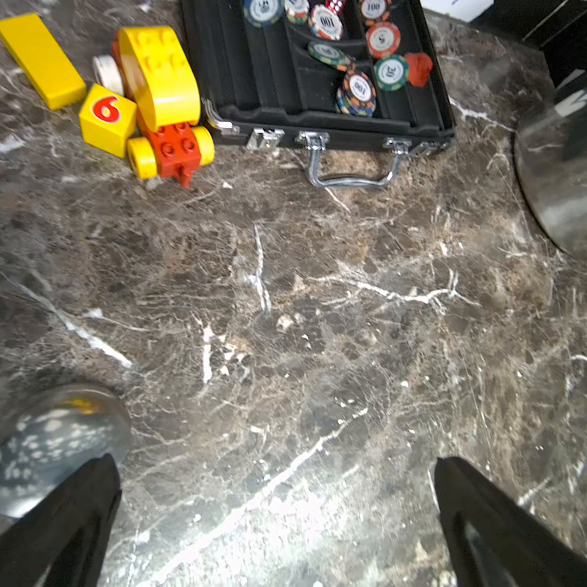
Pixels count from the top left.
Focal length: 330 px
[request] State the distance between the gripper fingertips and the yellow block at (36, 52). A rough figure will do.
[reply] 30cm from the fingertips.
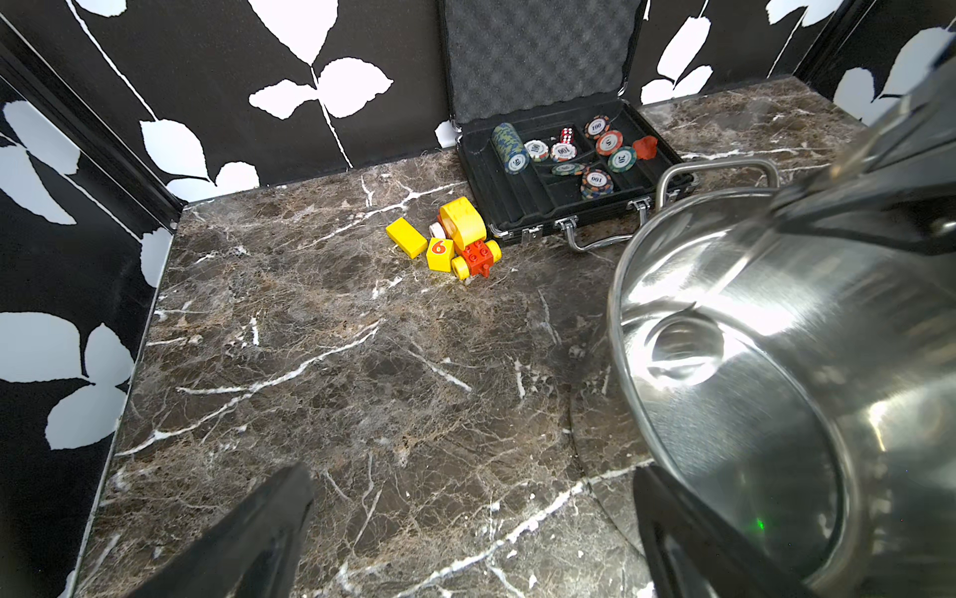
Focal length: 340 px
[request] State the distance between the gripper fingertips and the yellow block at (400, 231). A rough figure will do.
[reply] 40cm from the fingertips.
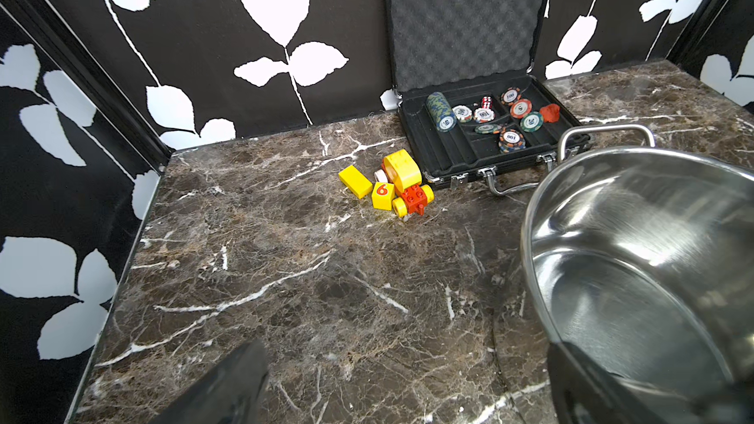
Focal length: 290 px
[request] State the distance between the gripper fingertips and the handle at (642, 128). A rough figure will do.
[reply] 34cm from the fingertips.
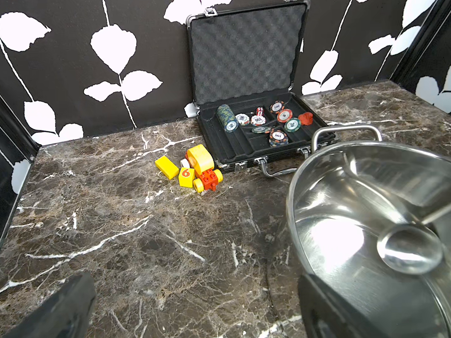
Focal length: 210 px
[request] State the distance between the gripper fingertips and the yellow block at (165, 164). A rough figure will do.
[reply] 41cm from the fingertips.
